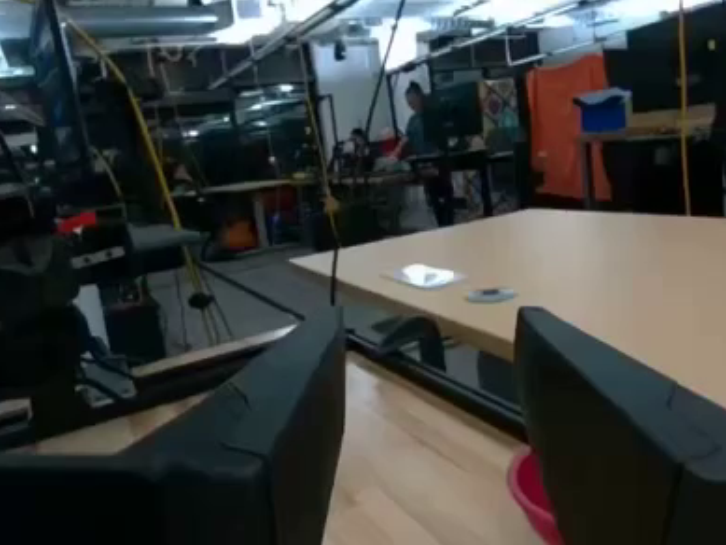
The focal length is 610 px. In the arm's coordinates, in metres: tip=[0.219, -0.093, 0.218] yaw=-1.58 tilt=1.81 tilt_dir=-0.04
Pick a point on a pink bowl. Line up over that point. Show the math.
Pink bowl: pixel (523, 476)
Where the gripper would land: below the image
Gap right in the image ~ 0.063 m
Gap up in the image ~ 0.254 m
Image right, in the arm's axes = (cos(yaw), sin(yaw)) = (cos(-1.58), sin(-1.58)) = (-0.009, -1.000)
Image up, in the arm's axes = (-sin(yaw), cos(yaw)) = (1.000, -0.009)
Move = gap right * image right + gap up * image up = 0.063 * (-0.009, -1.000) + 0.254 * (1.000, -0.009) = (0.253, -0.065) m
New position = tip + move = (0.219, -0.093) + (0.253, -0.065) = (0.472, -0.158) m
Length of the move = sqrt(0.253**2 + (-0.065)**2) = 0.261 m
Lined up before moving (within 0.02 m)? 0.261 >= 0.02, so no
